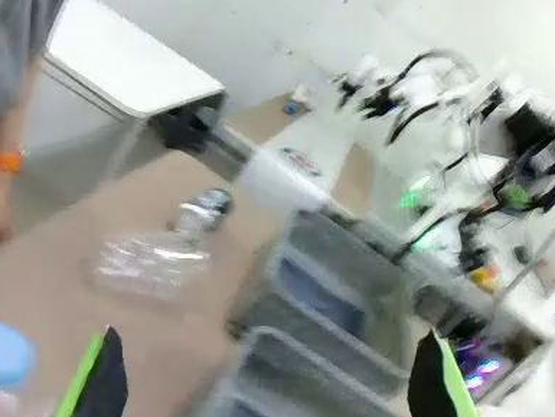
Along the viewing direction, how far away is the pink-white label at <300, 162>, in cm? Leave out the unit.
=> 191.3
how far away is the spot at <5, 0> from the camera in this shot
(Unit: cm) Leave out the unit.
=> 35.8
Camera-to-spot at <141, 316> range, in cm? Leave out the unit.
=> 53.6
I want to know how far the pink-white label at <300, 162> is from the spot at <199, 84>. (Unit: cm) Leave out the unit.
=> 62.7
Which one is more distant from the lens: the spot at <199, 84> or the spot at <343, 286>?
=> spot at <199, 84>
